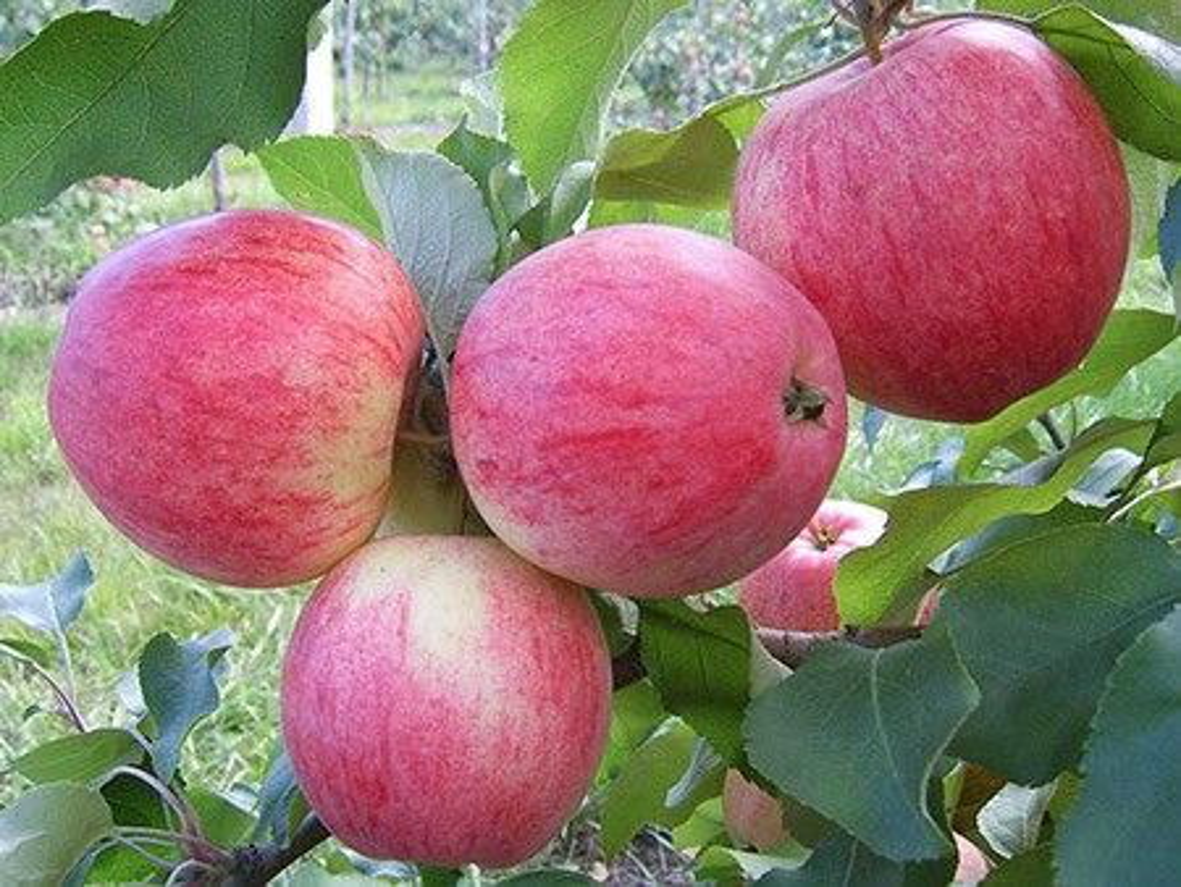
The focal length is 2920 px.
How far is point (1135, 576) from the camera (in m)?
0.56
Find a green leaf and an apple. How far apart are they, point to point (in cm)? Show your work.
Green leaf: at (959, 523), depth ≈ 65.0 cm
Apple: at (943, 216), depth ≈ 55.5 cm
Difference across the image ≈ 6.3 cm
Depth difference = 65.0 - 55.5 = 9.5 cm
Total distance = √(difference across the image² + depth difference²) = √(6.3² + 9.5²) = 11.4 cm
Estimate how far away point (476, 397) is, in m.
0.54
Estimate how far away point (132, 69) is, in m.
0.57
